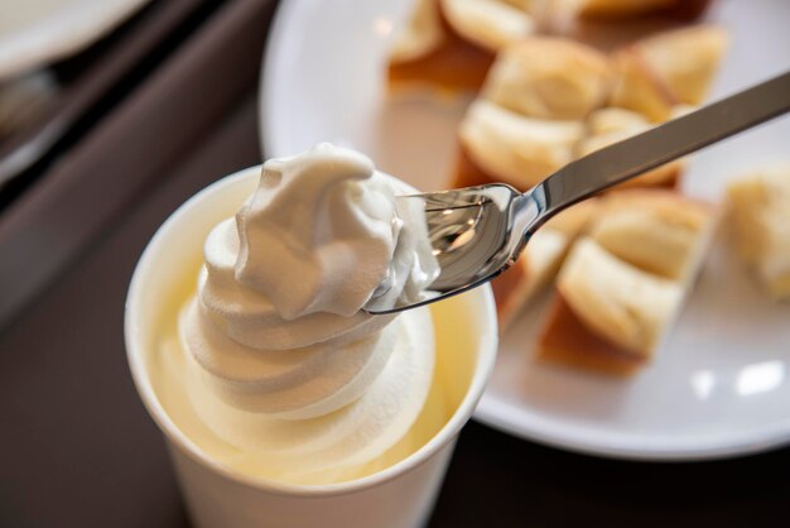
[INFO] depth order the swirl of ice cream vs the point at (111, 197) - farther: The point at (111, 197)
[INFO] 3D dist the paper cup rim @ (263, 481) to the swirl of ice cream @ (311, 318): 3.4 cm
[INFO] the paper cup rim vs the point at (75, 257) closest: The paper cup rim
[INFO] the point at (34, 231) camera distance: 39.4 cm
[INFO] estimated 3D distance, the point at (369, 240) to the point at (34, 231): 15.5 cm
